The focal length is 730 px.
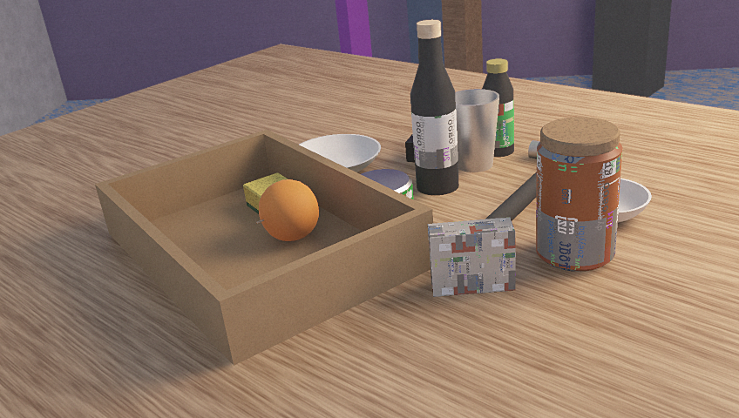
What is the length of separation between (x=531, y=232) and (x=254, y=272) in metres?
0.34

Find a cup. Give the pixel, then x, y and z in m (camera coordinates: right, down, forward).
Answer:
(476, 128), at (0.150, -0.113, 1.025)

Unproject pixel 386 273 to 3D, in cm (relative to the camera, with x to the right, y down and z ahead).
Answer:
(1.9, 7.0, 79.7)

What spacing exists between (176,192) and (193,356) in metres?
0.35

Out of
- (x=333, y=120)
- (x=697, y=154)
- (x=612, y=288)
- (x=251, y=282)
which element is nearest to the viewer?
(x=251, y=282)

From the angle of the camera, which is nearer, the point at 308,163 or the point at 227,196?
the point at 308,163

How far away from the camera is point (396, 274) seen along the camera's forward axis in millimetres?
807

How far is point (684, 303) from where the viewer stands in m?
0.73

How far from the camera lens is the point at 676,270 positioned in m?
0.79

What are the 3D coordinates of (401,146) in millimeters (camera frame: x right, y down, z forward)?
(51, -101, 1180)

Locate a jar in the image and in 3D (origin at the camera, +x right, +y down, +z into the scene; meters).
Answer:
(578, 192), at (0.216, -0.017, 0.756)

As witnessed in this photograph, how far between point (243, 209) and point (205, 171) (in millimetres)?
81

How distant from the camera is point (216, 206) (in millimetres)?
1034

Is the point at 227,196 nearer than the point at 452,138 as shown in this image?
No

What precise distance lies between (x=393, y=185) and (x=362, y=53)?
5.848ft

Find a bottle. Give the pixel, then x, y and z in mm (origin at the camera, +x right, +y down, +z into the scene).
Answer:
(433, 117), at (84, -120, 956)

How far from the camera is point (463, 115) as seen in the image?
1020 millimetres

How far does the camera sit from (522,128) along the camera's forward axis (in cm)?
120.1

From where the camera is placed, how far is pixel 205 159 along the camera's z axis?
1.03 metres

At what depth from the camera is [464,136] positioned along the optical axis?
1037mm
